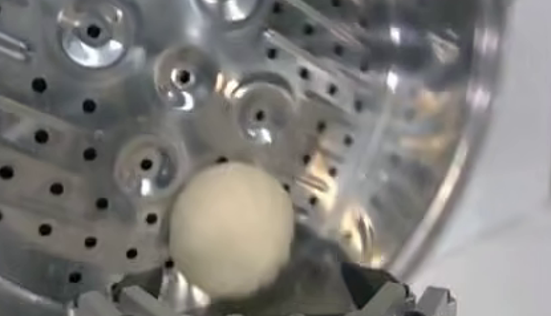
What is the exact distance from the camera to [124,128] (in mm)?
221

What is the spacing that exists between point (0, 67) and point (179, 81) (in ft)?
0.278

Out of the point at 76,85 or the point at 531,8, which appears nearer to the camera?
the point at 76,85

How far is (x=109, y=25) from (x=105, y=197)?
8.7cm

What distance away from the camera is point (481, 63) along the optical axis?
9.38 inches

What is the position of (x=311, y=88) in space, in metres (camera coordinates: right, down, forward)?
(0.021, -0.042, 0.268)

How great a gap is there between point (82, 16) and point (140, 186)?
0.293 feet

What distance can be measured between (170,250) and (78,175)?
2.79 inches

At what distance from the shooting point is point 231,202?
8.68 inches

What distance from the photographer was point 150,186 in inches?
9.21

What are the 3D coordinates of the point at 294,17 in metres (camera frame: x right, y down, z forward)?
(0.010, -0.080, 0.255)

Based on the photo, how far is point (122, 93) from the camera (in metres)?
0.217

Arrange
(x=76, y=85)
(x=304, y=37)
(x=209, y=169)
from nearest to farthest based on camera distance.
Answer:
(x=76, y=85) < (x=209, y=169) < (x=304, y=37)

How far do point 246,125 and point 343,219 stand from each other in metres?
0.089

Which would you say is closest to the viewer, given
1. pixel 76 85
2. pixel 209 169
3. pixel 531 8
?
pixel 76 85

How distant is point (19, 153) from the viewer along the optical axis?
19.9 cm

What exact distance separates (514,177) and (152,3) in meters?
0.601

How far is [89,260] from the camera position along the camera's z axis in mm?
229

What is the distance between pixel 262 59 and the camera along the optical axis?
0.250 m

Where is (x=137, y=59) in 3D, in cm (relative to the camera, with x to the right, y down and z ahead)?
(-7.0, -5.0, 21.7)

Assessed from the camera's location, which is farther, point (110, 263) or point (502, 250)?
point (502, 250)

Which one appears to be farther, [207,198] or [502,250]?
[502,250]

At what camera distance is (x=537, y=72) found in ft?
2.020
